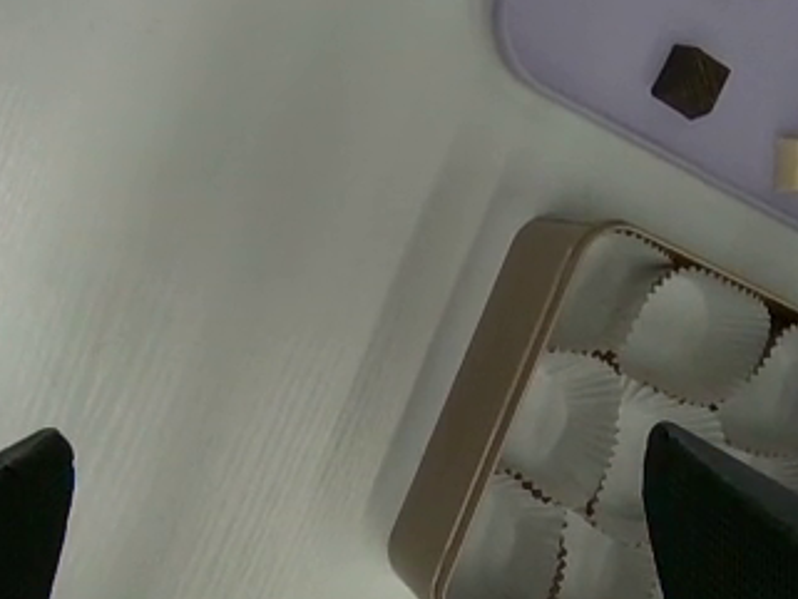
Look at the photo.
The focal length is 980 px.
> which way to nudge the arm for the tan box at (548, 252), left or right
Right
> fingertips to the tan box at (548, 252), forward component along the gripper's pointing direction only (millimetres)?
About 200 mm
